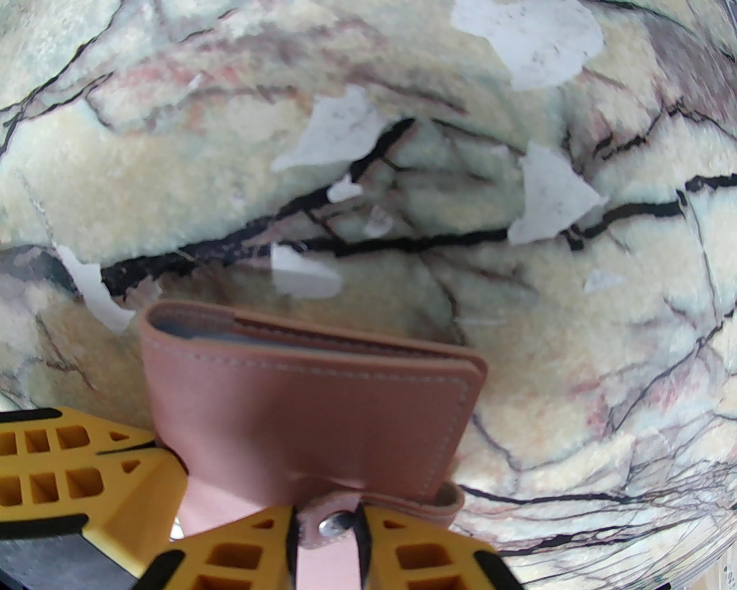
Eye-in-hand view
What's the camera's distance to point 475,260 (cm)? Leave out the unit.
7.5
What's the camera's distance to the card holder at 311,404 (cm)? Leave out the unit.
7.6
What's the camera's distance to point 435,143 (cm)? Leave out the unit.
6.8
